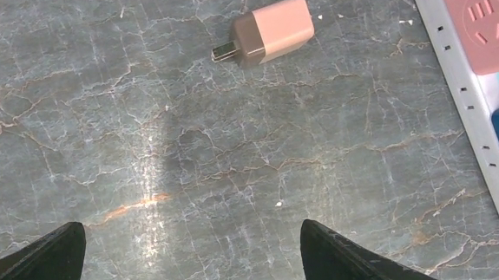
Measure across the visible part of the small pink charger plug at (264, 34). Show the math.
True span ≈ 6.1 cm
Edges: (212, 52), (311, 19)
Apparent span = √((311 - 212)² + (52 - 19)²) = 104 px
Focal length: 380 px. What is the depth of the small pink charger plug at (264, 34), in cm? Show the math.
Distance = focal length · true span / apparent span = 380 · 6.1 / 104 = 22.3 cm
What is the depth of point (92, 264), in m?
0.288
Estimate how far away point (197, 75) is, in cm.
26.4
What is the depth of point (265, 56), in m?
0.231
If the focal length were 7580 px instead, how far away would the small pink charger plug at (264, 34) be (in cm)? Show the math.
Distance = focal length · true span / apparent span = 7580 · 6.1 / 104 = 444.6 cm
